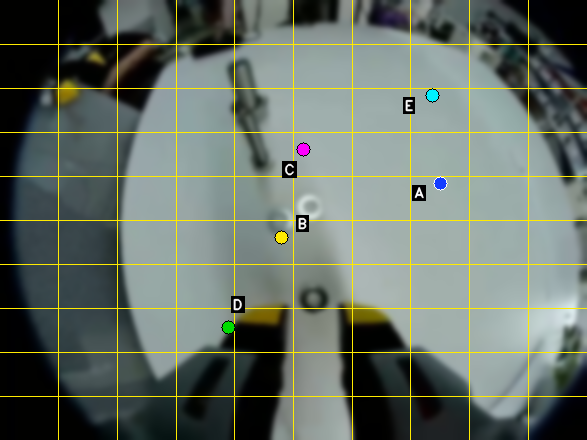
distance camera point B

Roughly 13.7 centimeters.

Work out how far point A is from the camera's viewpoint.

Roughly 15.0 centimeters.

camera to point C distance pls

Roughly 15.8 centimeters.

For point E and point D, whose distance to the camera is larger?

Point E.

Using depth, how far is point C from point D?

Roughly 15.5 centimeters.

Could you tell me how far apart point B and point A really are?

Roughly 15.4 centimeters.

